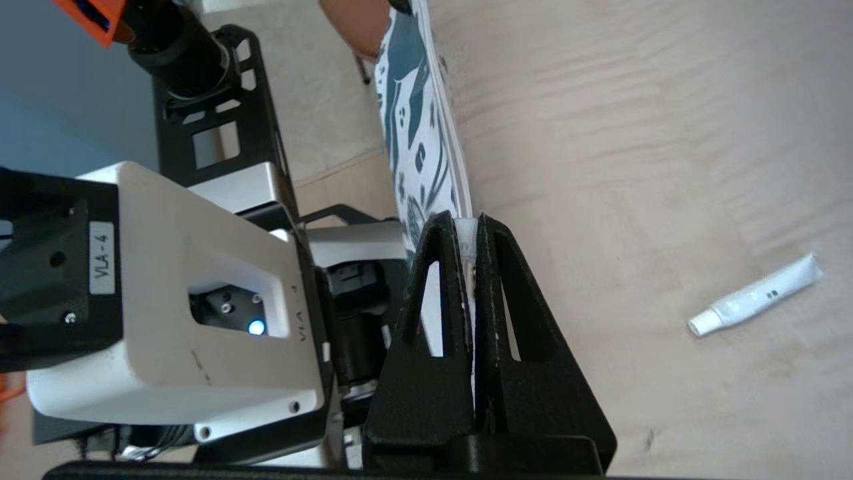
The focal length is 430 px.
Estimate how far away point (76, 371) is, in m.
0.215
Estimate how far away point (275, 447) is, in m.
0.421
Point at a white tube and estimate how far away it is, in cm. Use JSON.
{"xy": [753, 296], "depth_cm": 21.5}
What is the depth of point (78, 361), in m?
0.215
